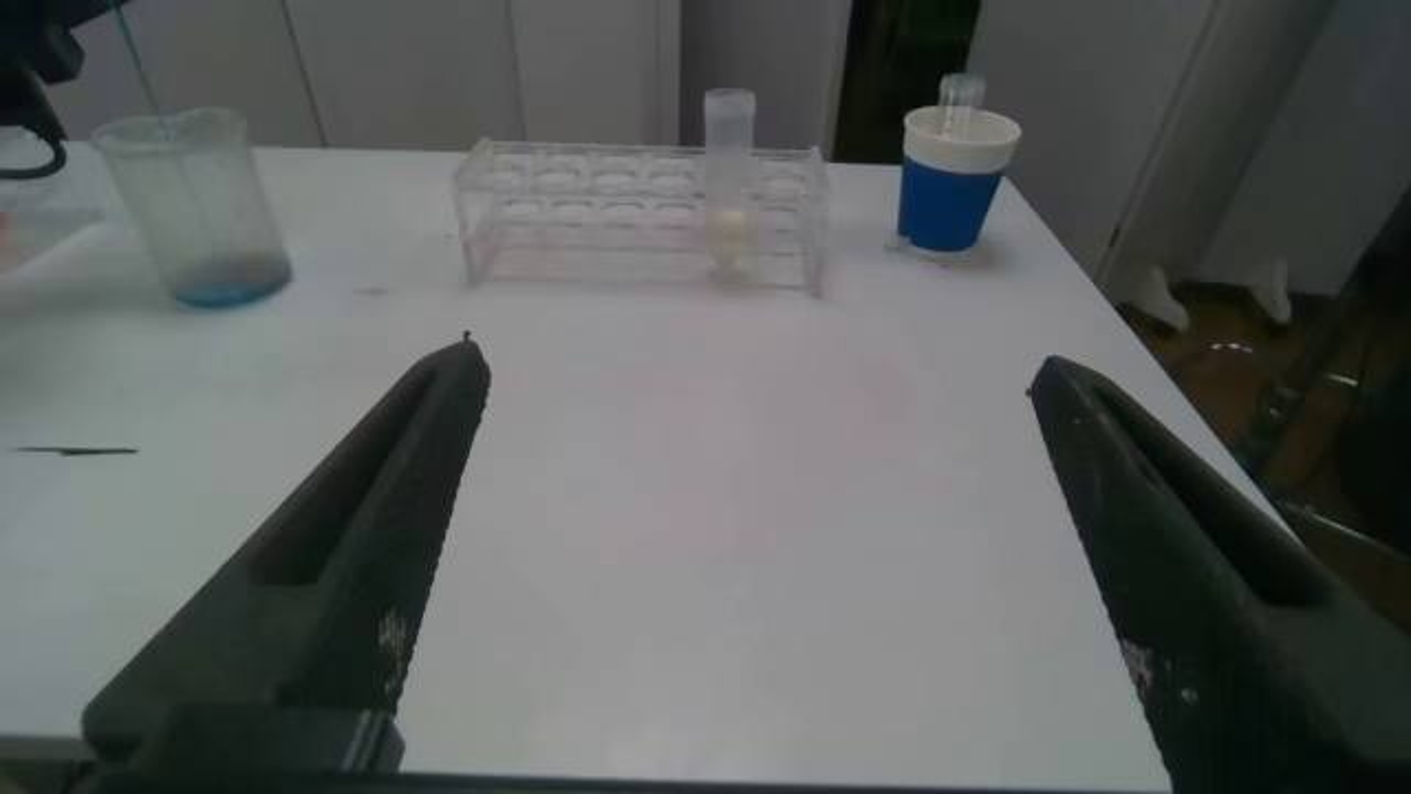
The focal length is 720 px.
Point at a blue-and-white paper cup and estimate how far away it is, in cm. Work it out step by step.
Location: (953, 168)
Edges: (903, 179), (997, 185)
Apparent size = √((997 − 903)² + (185 − 179)²) = 94 px
Physical size ≈ 6.4 cm
Distance = focal length × physical size ÷ apparent size = 720 × 6.4 ÷ 94 = 49.0 cm
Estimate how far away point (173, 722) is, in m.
0.06
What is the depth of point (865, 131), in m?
2.62
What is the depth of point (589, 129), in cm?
120.6
